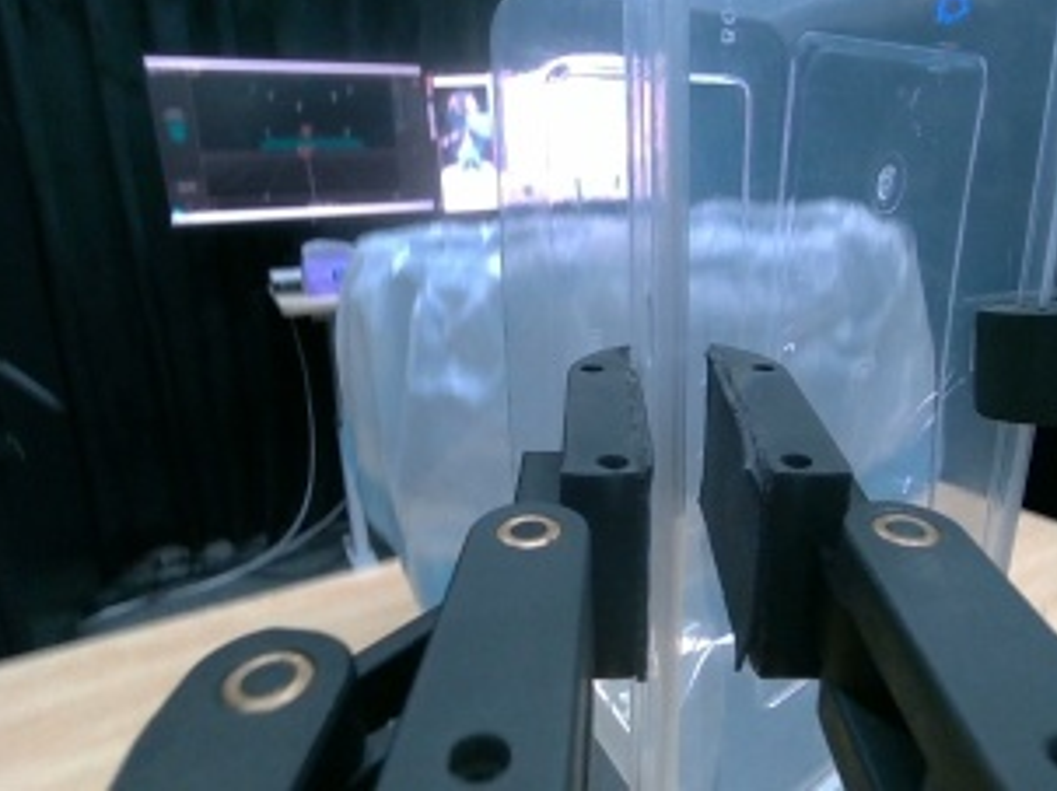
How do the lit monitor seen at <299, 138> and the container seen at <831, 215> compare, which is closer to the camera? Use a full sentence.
In this photo, of the lit monitor seen at <299, 138> and the container seen at <831, 215>, the one closer to the camera is the container.
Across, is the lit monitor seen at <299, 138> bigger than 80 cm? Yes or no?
No
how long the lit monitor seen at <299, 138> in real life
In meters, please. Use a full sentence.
A ruler laid along the lit monitor seen at <299, 138> would read about 0.614 m.
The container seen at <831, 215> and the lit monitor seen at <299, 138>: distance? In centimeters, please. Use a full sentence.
The 3D distance between the container seen at <831, 215> and the lit monitor seen at <299, 138> comes to 181.5 cm.
